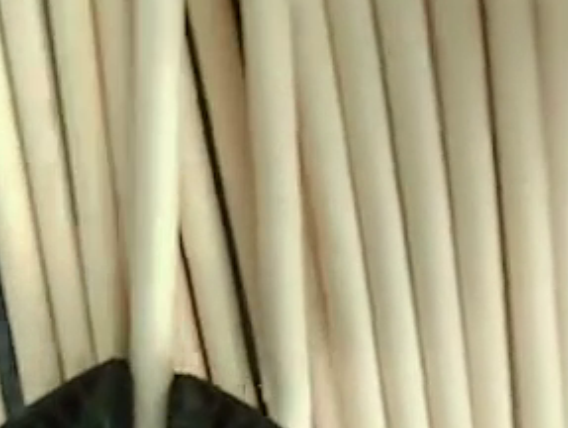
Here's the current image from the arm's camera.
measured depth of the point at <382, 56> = 11 centimetres.
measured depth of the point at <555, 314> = 13 centimetres.
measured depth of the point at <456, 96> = 11 centimetres.
